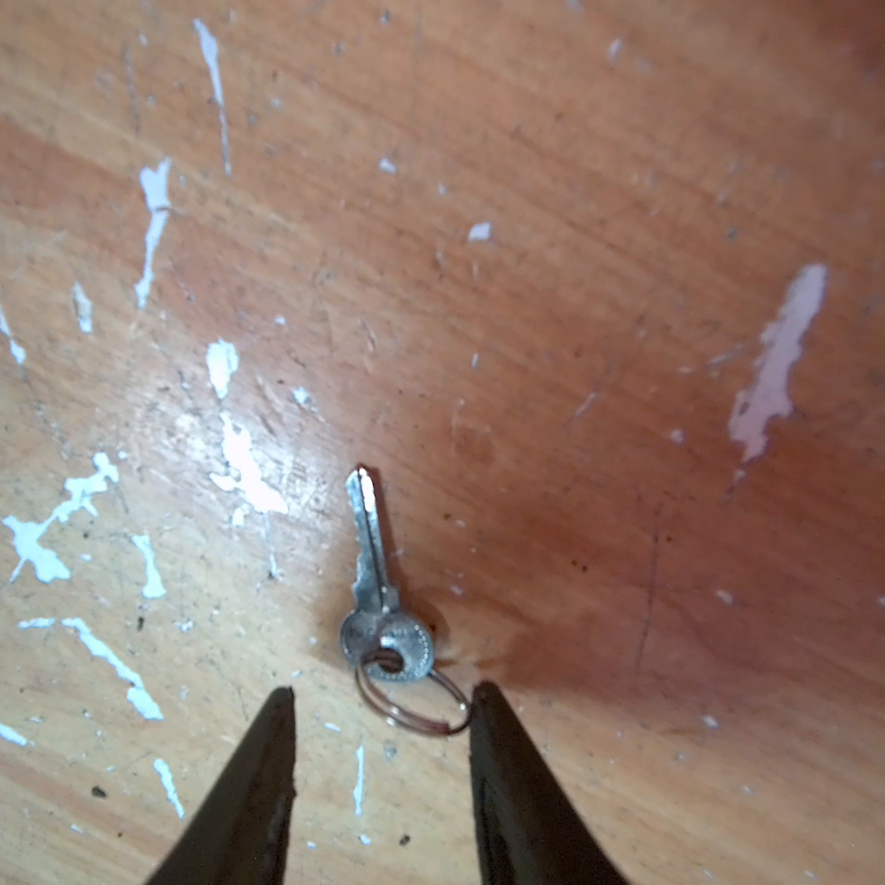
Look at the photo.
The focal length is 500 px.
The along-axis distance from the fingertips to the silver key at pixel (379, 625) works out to 1.1 cm.
